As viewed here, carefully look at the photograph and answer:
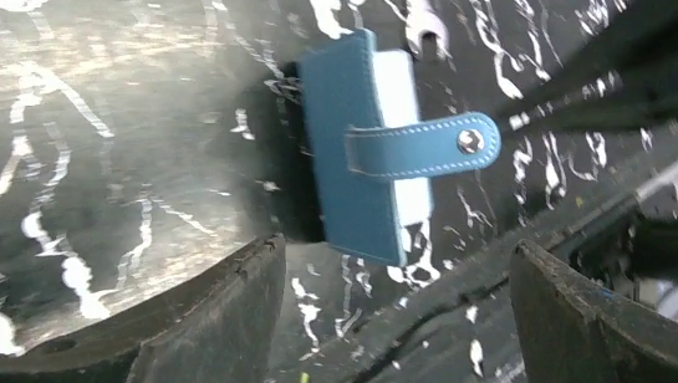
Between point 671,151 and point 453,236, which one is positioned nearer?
point 453,236

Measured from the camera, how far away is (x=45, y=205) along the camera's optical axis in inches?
9.31

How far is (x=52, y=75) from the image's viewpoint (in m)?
0.237

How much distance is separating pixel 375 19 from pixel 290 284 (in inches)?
6.52

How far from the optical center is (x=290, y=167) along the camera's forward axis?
29.8 centimetres

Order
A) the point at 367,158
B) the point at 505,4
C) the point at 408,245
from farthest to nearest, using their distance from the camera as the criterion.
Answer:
the point at 505,4 → the point at 408,245 → the point at 367,158

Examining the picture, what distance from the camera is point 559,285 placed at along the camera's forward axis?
101 mm

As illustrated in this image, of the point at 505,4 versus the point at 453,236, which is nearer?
the point at 453,236

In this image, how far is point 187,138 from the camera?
268 mm

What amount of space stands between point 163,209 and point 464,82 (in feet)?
0.718

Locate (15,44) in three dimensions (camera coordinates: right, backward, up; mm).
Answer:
(-129, -230, 59)

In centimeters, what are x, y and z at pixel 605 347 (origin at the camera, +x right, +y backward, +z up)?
(4.0, -7.6, -2.3)

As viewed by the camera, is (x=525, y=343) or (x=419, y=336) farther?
(x=419, y=336)

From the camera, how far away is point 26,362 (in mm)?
66

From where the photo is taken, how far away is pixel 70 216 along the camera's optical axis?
0.793ft

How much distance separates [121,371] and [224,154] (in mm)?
215

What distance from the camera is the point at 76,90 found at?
242mm

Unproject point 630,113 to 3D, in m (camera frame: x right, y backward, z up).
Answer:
(0.137, -0.238, 0.037)

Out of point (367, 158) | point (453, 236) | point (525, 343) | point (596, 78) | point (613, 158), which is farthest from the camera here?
point (613, 158)

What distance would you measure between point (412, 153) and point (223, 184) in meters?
0.111

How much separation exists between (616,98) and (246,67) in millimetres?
184

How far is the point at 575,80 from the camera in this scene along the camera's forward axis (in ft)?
0.836

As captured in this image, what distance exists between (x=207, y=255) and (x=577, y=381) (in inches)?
8.37
